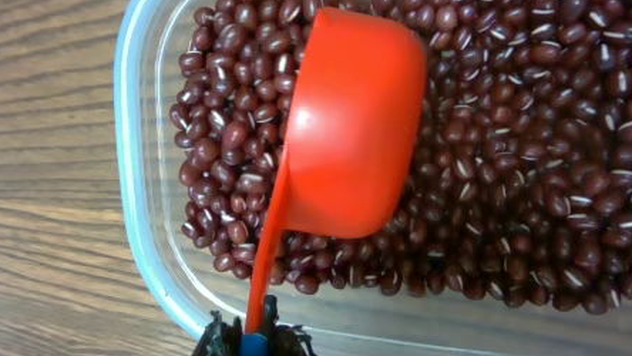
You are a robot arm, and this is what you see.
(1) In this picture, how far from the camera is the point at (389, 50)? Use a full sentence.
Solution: From the lens, the point at (389, 50) is about 10.6 cm away.
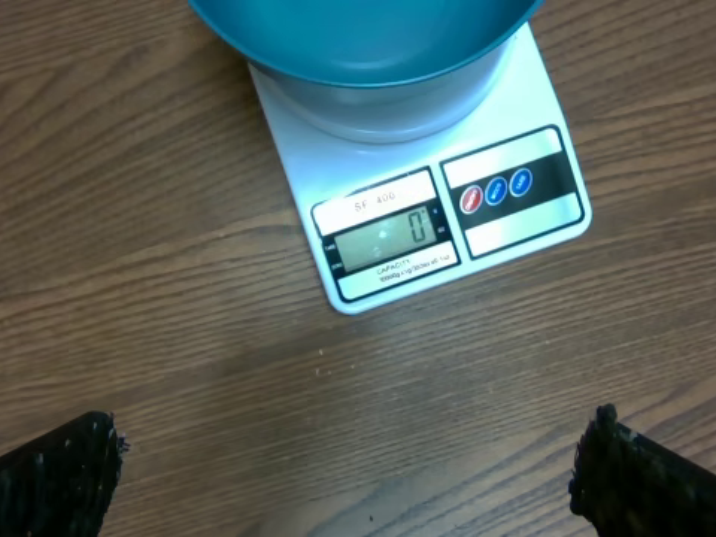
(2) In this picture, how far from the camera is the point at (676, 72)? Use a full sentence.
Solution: From the lens, the point at (676, 72) is about 28.5 cm away.
